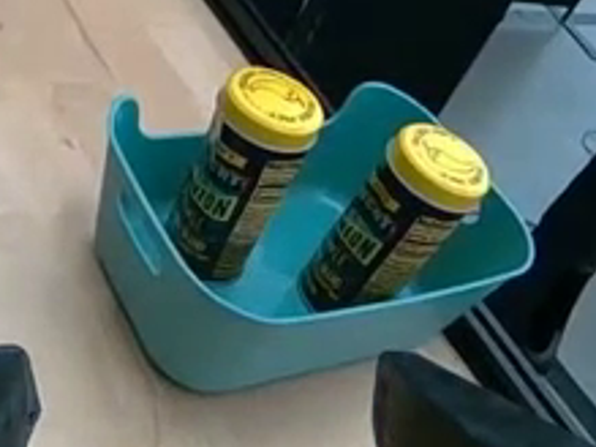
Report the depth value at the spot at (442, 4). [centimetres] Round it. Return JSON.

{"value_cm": 199}

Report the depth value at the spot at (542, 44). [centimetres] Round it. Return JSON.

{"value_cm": 308}

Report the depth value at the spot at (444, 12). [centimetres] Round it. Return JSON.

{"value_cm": 201}

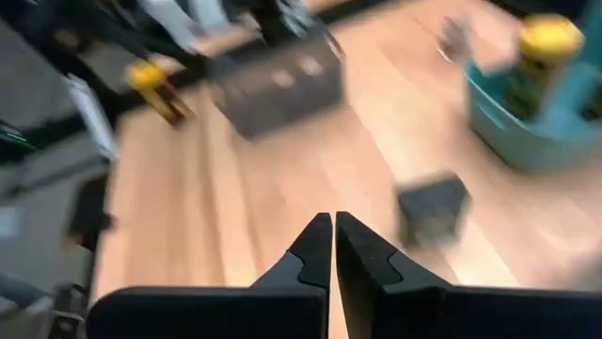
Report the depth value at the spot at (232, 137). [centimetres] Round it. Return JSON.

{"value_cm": 50}

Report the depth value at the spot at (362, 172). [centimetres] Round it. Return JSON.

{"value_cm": 39}

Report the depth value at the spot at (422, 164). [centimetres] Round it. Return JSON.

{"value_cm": 38}

